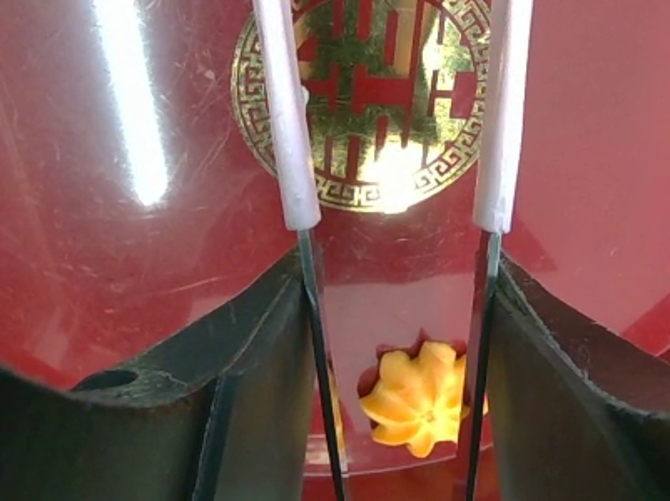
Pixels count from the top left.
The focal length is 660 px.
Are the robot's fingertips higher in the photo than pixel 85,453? Yes.
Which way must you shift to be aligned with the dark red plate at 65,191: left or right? Looks like left.
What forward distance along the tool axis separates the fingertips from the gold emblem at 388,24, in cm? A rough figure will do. Something like 5 centimeters.
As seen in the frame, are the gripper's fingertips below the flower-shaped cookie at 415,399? No.
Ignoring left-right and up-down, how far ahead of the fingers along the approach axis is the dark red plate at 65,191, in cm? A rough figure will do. 2 centimeters forward.
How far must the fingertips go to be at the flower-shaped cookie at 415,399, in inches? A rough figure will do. About 3 inches.
